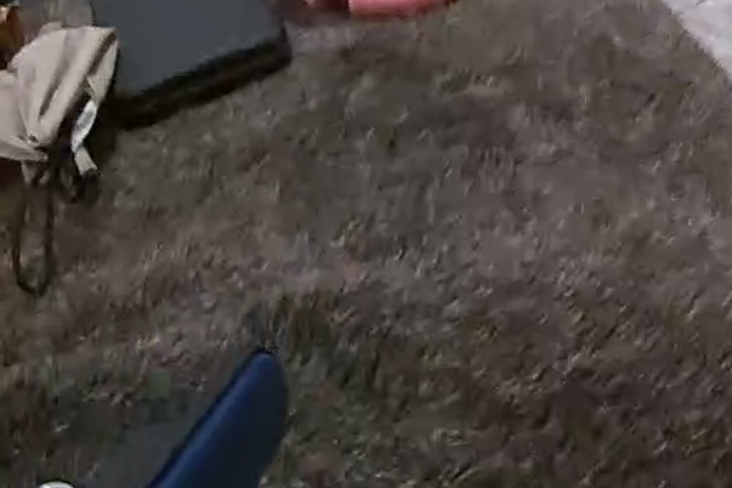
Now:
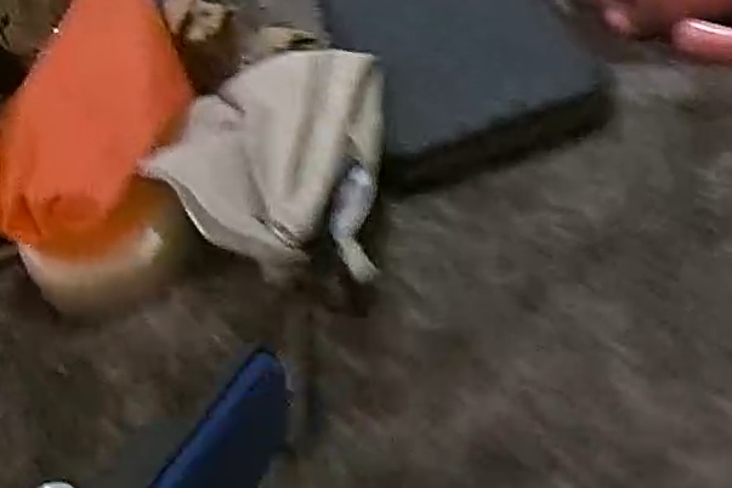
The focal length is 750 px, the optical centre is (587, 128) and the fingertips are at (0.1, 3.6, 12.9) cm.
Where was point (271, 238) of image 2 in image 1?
[25, 145]
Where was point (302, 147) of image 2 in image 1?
[53, 88]
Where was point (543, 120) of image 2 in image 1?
[231, 65]
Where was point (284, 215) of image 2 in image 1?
[35, 130]
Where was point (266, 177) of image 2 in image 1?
[27, 109]
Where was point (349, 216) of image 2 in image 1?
[82, 133]
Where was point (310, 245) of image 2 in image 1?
[50, 149]
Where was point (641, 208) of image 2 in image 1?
[296, 120]
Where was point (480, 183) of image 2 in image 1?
[185, 115]
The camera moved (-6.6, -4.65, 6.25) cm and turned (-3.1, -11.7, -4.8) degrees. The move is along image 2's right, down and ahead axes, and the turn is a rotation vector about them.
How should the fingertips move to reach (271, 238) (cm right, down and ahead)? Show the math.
Match in image 1: (25, 145)
Lens distortion: too large to triangulate
Estimated depth ≈ 17.1 cm
Right of the camera ≈ -7.7 cm
Down from the camera ≈ 2.7 cm
Offset = (right, down, depth) - fingertips = (-7.7, 2.7, 17.1) - (0.1, 3.6, 12.9) = (-7.8, -0.9, 4.2) cm
Between the fingers? no
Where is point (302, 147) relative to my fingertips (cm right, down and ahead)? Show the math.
Match in image 1: (53, 88)
Lens distortion: too large to triangulate
Estimated depth ≈ 19.3 cm
Right of the camera ≈ -7.7 cm
Down from the camera ≈ 0.5 cm
Offset = (right, down, depth) - fingertips = (-7.7, 0.5, 19.3) - (0.1, 3.6, 12.9) = (-7.8, -3.1, 6.4) cm
Between the fingers? no
